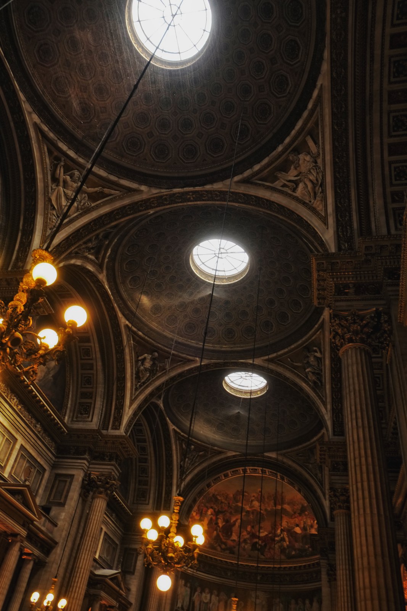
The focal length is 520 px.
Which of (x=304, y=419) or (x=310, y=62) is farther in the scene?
(x=304, y=419)

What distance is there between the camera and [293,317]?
16328mm

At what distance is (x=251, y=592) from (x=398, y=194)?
730 inches

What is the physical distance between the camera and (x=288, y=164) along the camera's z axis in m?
11.9

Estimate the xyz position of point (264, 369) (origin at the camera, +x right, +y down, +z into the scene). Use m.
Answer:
(2.05, 2.14, 17.58)

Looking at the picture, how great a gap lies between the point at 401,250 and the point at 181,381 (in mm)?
11917

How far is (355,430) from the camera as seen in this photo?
746 centimetres

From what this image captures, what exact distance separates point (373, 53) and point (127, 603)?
675 inches

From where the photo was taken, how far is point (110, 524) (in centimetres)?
1797

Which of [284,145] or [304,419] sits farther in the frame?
[304,419]

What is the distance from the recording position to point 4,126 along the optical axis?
1131 cm

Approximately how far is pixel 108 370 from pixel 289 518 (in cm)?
1171

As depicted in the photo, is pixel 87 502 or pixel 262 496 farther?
pixel 262 496

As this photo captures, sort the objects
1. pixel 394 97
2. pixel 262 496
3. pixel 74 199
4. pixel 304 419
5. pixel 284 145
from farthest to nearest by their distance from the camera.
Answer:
pixel 262 496 > pixel 304 419 > pixel 284 145 > pixel 394 97 > pixel 74 199

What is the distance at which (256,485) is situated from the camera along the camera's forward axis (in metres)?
23.2

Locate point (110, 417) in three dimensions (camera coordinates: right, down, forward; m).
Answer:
(-2.89, 3.47, 16.20)

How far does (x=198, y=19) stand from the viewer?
38.4 feet

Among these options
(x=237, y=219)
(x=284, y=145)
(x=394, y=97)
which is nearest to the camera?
(x=394, y=97)

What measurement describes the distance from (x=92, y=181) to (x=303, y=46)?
5.76 meters

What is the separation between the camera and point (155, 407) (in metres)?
19.9

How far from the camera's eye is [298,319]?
1625cm

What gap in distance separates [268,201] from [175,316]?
624 centimetres

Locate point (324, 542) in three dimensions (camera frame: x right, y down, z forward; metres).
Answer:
(4.20, 8.25, 18.14)
